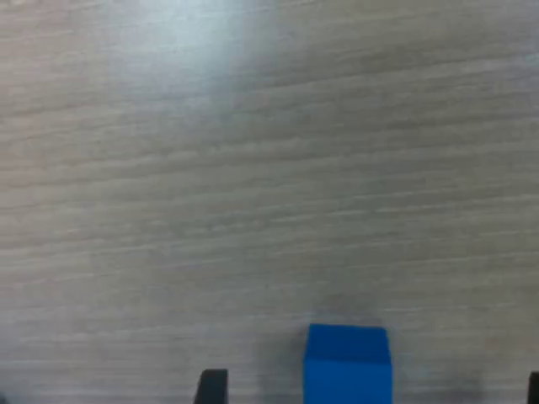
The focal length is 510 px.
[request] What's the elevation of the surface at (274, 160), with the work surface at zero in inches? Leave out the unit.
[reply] 0.0
